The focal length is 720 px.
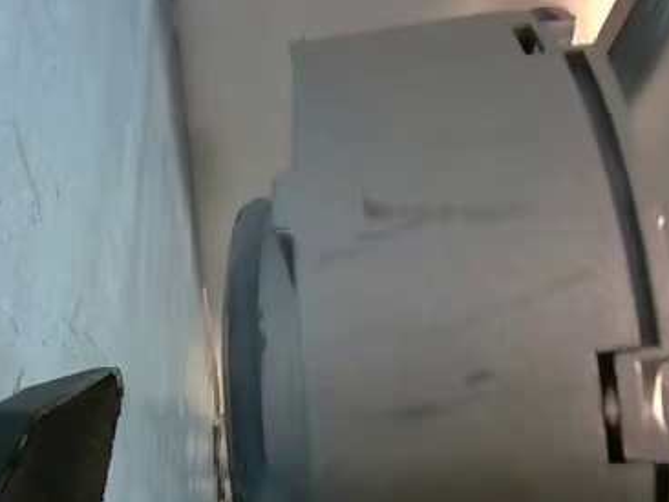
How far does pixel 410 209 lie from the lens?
71mm

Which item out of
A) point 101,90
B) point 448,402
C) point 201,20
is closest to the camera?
point 448,402

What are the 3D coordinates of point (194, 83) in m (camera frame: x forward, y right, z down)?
(0.720, -0.137, -0.163)

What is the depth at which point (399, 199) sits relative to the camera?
72mm

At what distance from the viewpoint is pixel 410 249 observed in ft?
0.227

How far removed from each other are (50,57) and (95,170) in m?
0.079

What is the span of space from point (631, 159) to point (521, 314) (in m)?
0.020

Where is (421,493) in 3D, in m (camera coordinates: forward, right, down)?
(0.063, 0.008, 0.022)

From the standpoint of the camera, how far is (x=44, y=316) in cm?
22.7

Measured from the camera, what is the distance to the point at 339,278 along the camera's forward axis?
68 mm

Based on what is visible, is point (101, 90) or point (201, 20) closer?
point (101, 90)

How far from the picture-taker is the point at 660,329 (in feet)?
0.215

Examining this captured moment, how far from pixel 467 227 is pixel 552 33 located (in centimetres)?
2.9

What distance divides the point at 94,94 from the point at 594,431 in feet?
1.001

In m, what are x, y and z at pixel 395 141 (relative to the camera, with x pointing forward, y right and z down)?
(0.076, 0.006, -0.011)

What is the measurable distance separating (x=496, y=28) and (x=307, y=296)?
0.041 metres

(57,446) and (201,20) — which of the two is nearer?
(57,446)

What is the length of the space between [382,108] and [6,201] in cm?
14.9

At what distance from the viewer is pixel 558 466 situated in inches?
2.48

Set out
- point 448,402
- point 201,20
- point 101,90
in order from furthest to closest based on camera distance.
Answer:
1. point 201,20
2. point 101,90
3. point 448,402

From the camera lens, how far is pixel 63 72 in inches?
10.65

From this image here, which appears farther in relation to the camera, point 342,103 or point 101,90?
point 101,90

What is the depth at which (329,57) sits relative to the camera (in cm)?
8.7
